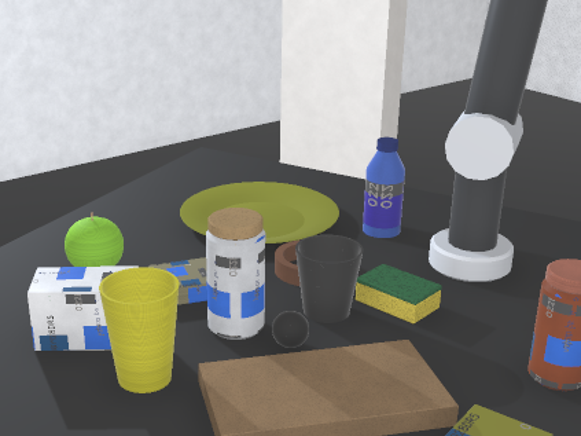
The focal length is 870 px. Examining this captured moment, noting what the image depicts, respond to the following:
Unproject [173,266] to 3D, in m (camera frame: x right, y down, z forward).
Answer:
(-0.153, 0.063, 1.133)

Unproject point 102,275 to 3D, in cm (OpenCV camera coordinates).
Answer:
(-21.8, 6.7, 99.2)

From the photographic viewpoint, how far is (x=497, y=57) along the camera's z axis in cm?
107.0

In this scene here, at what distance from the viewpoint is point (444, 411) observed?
2.845ft

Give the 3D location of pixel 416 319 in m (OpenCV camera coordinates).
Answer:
(0.151, 0.123, 1.063)

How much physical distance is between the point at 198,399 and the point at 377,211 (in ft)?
1.56

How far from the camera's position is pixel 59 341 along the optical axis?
977 millimetres

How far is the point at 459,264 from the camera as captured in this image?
45.67 inches

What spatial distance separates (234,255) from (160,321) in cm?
13.2

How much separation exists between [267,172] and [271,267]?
0.37m

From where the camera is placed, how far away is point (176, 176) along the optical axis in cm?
151.0

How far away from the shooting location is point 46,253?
121.7 centimetres

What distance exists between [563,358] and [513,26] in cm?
38.9

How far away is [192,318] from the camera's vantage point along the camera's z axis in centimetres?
106.0

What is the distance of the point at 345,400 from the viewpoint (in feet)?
2.85

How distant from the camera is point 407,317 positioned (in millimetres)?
1063

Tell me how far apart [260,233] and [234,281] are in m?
0.06
